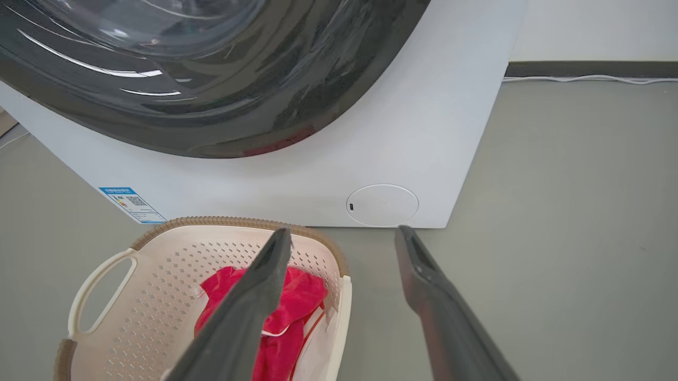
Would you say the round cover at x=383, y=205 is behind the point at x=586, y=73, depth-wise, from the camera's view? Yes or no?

No

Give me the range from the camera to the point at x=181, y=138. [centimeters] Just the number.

28.7

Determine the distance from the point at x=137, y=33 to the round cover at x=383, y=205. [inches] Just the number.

13.7

